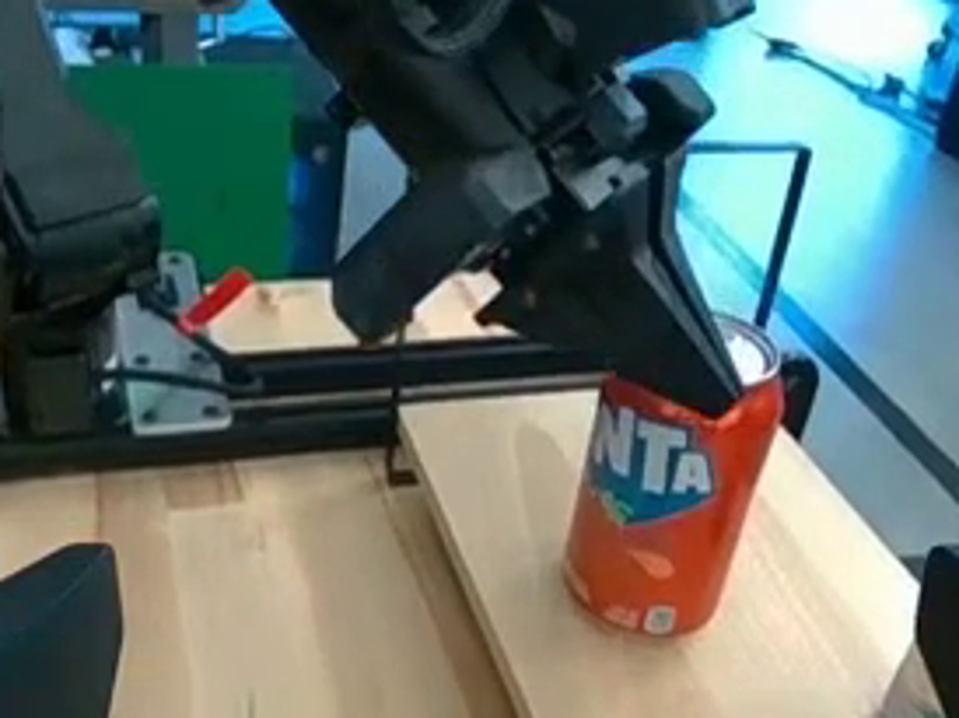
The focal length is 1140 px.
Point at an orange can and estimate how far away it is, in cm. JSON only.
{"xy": [677, 460], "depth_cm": 40.6}
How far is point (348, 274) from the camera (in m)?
0.28
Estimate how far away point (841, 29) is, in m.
4.18
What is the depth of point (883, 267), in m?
2.86
